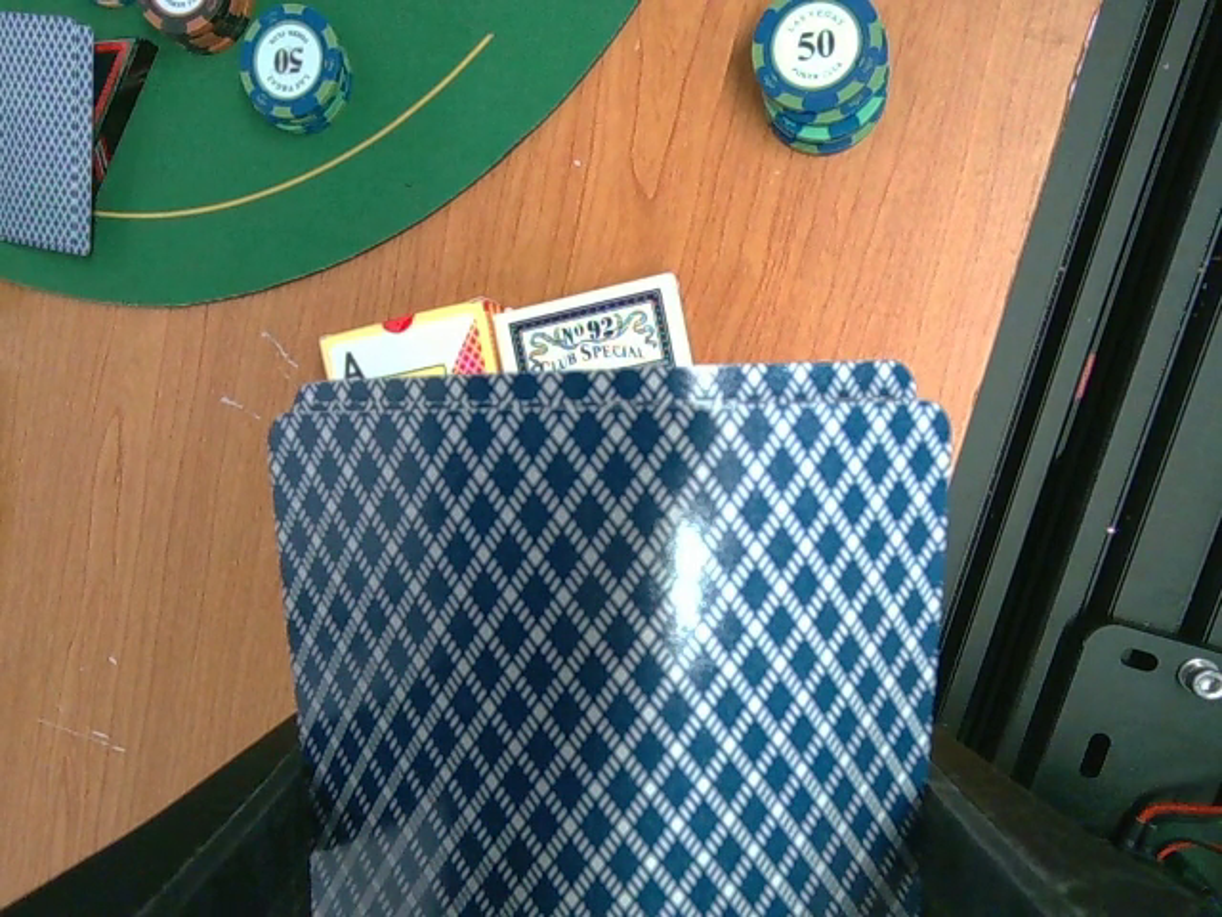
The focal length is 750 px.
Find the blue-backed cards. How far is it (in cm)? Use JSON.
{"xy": [613, 667], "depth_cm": 5.6}
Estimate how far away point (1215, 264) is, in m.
0.239
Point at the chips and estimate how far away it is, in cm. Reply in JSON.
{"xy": [818, 73], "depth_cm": 23.8}
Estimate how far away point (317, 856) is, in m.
0.069
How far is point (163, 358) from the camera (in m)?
0.306
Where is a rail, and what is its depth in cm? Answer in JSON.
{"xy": [1129, 287], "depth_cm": 25.0}
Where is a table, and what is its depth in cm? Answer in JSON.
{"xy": [155, 574], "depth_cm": 31.5}
